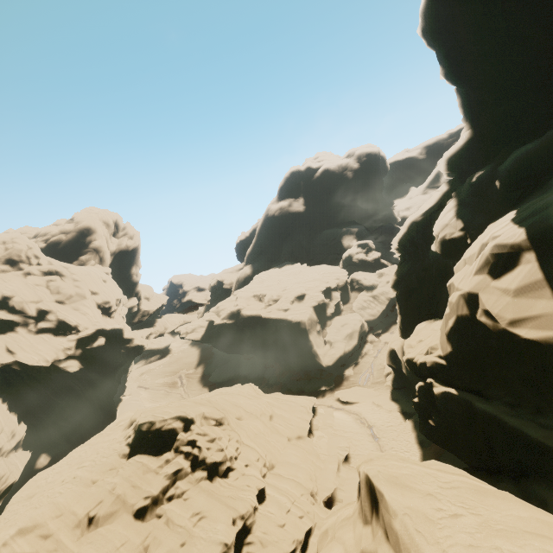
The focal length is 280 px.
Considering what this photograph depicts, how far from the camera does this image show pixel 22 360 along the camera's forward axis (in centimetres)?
3978

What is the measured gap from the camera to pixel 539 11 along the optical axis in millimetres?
15930

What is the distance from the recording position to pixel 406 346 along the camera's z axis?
842 inches

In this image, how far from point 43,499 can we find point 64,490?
1.05 m

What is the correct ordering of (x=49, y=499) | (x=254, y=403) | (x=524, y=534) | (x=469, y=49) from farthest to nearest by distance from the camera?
(x=254, y=403), (x=469, y=49), (x=49, y=499), (x=524, y=534)

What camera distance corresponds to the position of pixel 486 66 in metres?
19.0

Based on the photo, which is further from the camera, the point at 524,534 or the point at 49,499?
the point at 49,499

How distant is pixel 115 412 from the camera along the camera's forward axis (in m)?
47.4

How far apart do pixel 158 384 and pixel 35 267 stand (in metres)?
38.1

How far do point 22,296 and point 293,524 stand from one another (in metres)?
54.1

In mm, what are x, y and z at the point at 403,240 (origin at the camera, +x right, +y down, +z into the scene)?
(13043, -3670, 28297)

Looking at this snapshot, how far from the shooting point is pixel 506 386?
47.1ft

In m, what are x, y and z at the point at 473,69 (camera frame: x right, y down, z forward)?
(13.99, -14.72, 19.67)

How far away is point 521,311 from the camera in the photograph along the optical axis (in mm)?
11555

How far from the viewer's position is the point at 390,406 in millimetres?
31453

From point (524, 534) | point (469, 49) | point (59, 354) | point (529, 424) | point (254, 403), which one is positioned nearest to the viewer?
point (524, 534)

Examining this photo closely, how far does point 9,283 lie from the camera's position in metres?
48.6

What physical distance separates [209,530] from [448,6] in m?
36.4

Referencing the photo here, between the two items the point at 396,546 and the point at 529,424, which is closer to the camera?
the point at 396,546

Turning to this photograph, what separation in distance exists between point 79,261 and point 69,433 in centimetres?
4254

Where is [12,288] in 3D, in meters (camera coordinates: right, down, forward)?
(-45.29, 2.00, 47.44)

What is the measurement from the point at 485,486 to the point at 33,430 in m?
51.5

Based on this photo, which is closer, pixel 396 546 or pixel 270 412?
pixel 396 546
